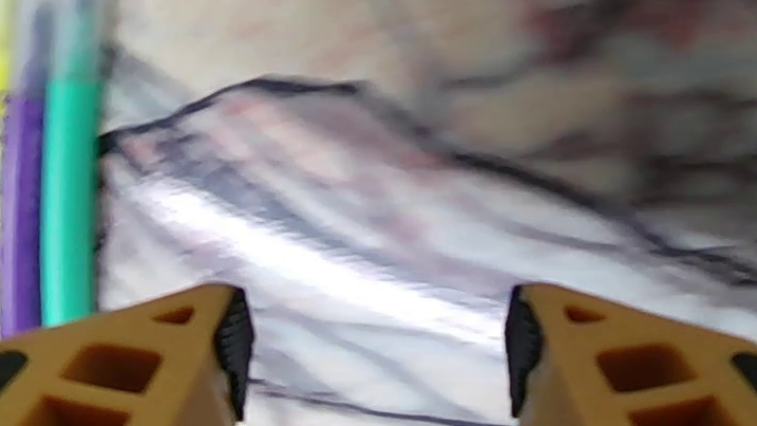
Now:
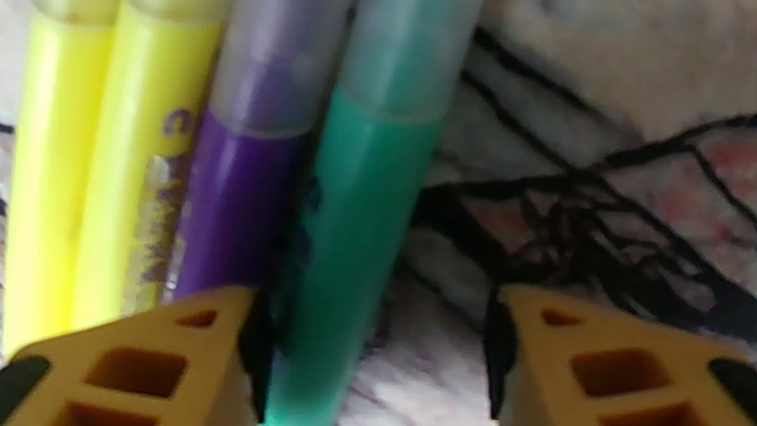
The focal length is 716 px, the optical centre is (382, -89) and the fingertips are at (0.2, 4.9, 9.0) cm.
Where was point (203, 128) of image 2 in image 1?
[9, 100]
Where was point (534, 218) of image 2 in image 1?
[157, 145]
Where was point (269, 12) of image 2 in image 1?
[25, 44]
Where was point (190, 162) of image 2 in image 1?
[7, 122]
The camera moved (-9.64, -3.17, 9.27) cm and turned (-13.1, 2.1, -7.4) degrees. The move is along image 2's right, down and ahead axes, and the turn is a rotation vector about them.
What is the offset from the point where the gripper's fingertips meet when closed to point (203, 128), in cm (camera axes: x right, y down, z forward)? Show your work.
In image 1: (9, 100)
Lens distortion: too large to triangulate
Depth ≈ 9.4 cm
Right of the camera ≈ -2.5 cm
Down from the camera ≈ 3.0 cm
Offset = (right, down, depth) - fingertips = (-2.5, 3.0, 9.4) - (0.2, 4.9, 9.0) = (-2.7, -1.9, 0.4) cm
Between the fingers? maybe
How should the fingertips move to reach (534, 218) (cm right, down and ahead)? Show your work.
In image 1: (157, 145)
Lens distortion: too large to triangulate
Depth ≈ 9.5 cm
Right of the camera ≈ 2.2 cm
Down from the camera ≈ 4.5 cm
Offset = (right, down, depth) - fingertips = (2.2, 4.5, 9.5) - (0.2, 4.9, 9.0) = (2.0, -0.4, 0.5) cm
Between the fingers? maybe
